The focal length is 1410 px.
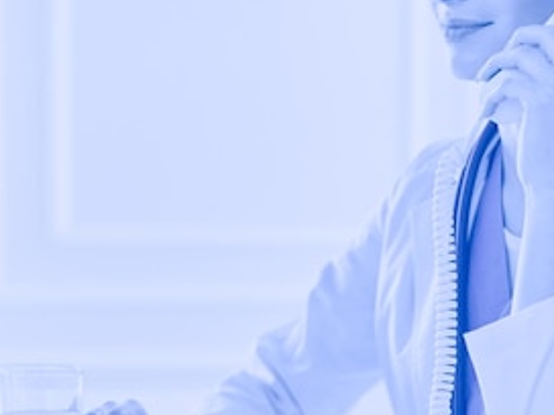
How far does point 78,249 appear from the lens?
3019 millimetres

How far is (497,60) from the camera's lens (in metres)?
1.47

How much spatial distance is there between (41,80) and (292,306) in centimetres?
72

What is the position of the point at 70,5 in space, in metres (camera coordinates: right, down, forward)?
(-0.44, -0.43, 3.00)

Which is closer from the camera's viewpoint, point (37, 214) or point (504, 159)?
point (504, 159)

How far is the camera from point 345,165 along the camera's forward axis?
3088 millimetres

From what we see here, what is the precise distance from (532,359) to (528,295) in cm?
8

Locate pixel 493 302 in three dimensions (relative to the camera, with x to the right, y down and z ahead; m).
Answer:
(0.24, 0.10, 1.55)

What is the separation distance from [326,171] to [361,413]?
0.54 metres

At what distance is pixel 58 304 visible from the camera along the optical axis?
118 inches

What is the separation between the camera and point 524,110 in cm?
145

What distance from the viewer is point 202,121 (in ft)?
10.0

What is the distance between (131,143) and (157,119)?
0.08m

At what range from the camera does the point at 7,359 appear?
2.98 m

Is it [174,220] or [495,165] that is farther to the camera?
[174,220]

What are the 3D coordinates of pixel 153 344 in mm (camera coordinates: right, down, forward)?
(-264, 294, 3015)

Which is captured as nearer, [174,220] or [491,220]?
[491,220]

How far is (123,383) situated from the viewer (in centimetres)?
300

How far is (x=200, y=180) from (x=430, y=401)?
1.59 metres

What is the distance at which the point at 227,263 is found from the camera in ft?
9.99

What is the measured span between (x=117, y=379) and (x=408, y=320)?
143 cm
